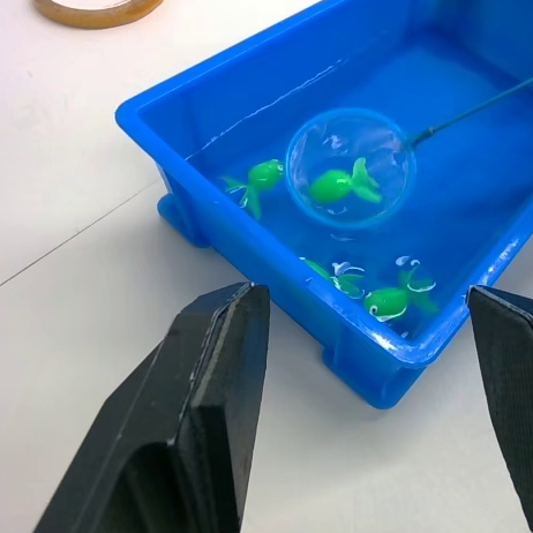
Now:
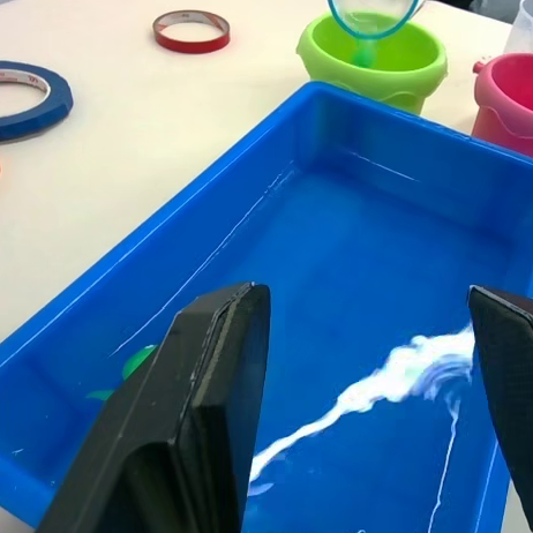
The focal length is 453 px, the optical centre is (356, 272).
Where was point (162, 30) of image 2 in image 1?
out of view
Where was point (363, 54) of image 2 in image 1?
out of view
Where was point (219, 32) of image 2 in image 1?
out of view
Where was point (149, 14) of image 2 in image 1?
out of view
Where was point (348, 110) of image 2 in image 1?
out of view
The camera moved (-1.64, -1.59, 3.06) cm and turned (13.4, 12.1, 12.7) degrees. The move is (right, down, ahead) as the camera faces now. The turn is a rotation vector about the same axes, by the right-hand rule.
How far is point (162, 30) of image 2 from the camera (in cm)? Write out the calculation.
Match in image 1: out of view, so can't triangulate
Depth ≈ 49.3 cm
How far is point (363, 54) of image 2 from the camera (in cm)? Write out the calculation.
Match in image 1: out of view, so can't triangulate
Depth ≈ 36.5 cm
